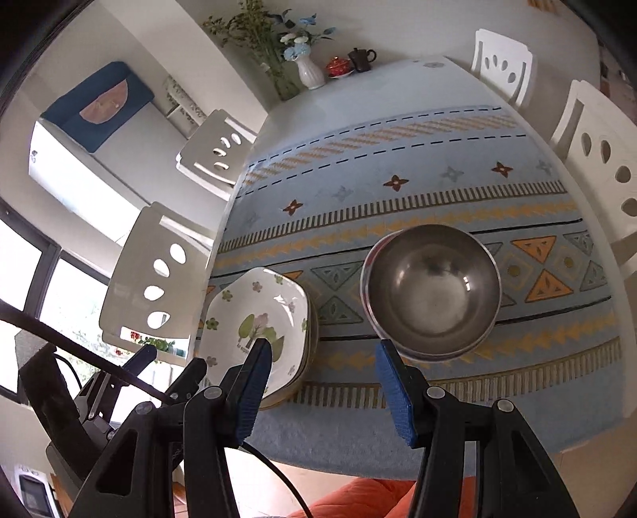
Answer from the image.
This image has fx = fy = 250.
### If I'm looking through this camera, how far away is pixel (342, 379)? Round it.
Roughly 28 cm.

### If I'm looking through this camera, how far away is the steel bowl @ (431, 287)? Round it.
Roughly 21 cm.

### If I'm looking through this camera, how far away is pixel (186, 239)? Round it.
Roughly 56 cm.

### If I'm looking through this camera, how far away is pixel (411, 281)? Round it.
Roughly 21 cm.

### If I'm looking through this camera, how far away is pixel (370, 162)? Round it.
Roughly 43 cm.

